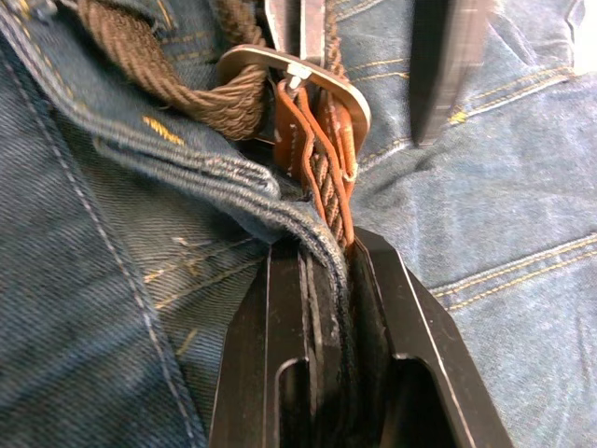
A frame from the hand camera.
### What's the camera-distance offset of pixel (477, 153) beyond the buckle seen at (299, 76)? No need to be exact.
91 millimeters

### which one closer to camera, pixel (522, 398) or pixel (3, 217)?
pixel (3, 217)

### Estimate depth: pixel (529, 189). No need to be exact.
191 millimeters

### How far from pixel (189, 226) is the buckle seen at (299, 76)? No need to be exact.
50 millimeters

### Which is farther out, pixel (488, 334) or pixel (118, 222)?
pixel (488, 334)

### the camera and pixel (189, 226) more than 58 millimeters apart?
yes

### In the actual world, pixel (3, 217) is how far from pixel (488, 334)? No need to be exact.
165 millimeters

